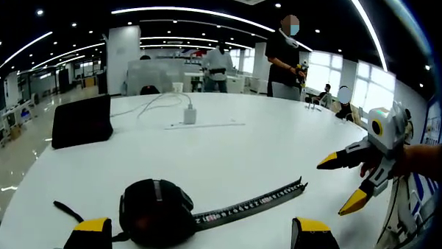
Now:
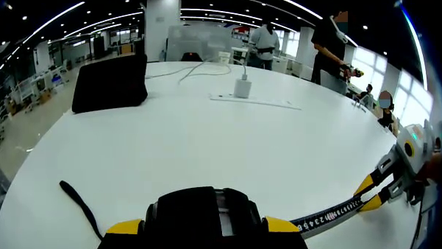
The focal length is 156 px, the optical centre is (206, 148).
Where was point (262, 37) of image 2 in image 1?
[214, 60]
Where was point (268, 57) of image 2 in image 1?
[221, 77]
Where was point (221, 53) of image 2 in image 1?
[175, 84]
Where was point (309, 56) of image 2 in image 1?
[264, 70]
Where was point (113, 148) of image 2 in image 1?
[91, 175]
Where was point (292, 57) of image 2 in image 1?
[249, 74]
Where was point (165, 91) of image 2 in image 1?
[127, 126]
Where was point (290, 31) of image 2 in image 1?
[246, 48]
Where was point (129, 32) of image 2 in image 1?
[91, 63]
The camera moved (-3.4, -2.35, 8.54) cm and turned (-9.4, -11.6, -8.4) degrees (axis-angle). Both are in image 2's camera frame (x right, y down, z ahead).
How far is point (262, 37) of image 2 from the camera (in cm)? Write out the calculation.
Same point in image 1: (214, 60)
Lens distortion: too large to triangulate
Depth ≈ 207.9 cm
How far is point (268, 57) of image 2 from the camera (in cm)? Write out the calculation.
Same point in image 1: (221, 77)
Lens distortion: too large to triangulate
Depth ≈ 228.7 cm
